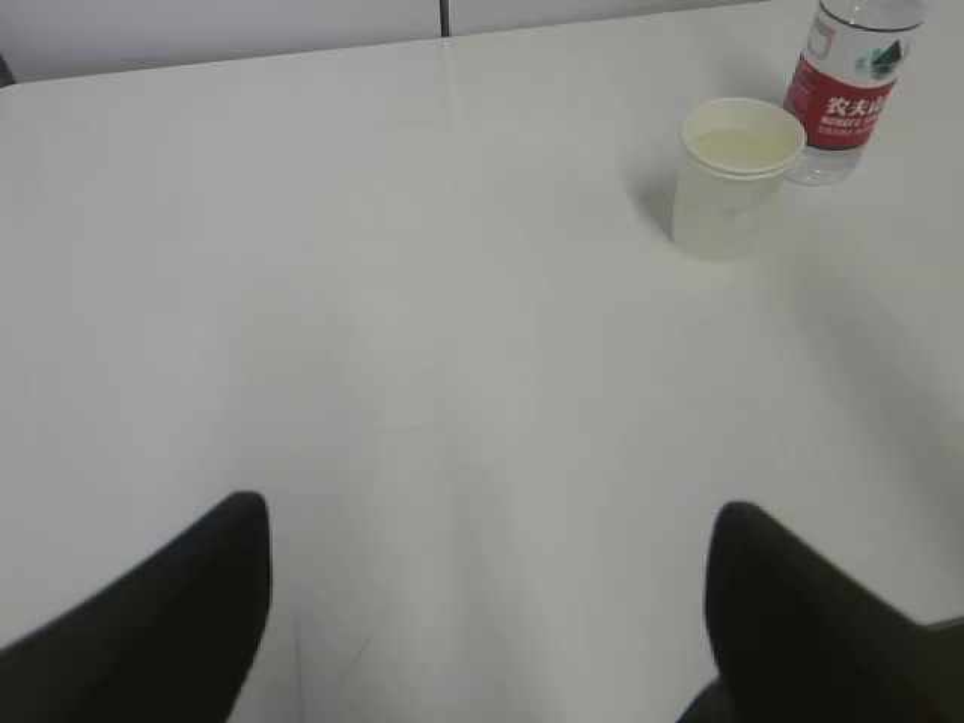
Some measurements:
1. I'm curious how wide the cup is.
About 2.3 inches.
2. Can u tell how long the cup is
About 3.8 inches.
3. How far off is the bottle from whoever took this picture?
About 17.8 inches.
